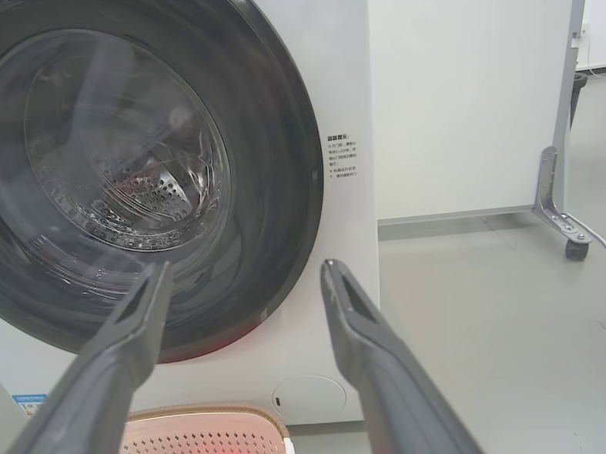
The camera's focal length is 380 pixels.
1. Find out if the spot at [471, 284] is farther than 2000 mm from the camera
No.
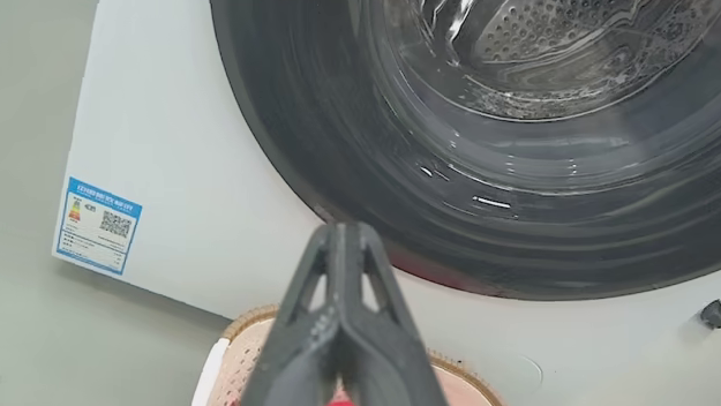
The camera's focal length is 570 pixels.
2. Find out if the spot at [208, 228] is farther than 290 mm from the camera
Yes.
